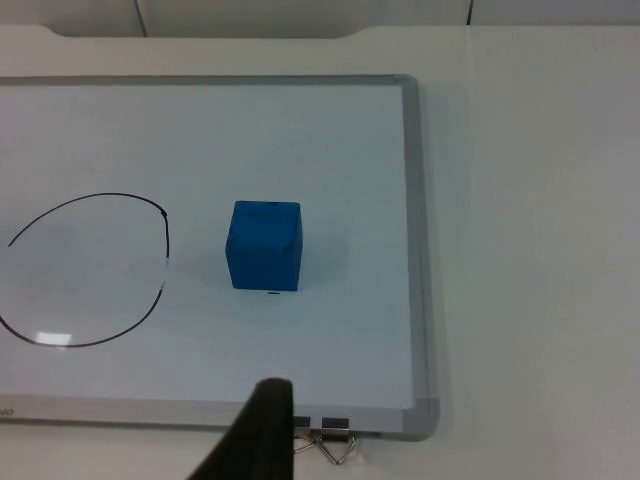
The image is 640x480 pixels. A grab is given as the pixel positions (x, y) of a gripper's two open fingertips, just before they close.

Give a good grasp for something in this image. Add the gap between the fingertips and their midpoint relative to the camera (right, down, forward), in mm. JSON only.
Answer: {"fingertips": [[221, 247], [314, 252]], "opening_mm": 73, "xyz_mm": [-40, -5, 474]}

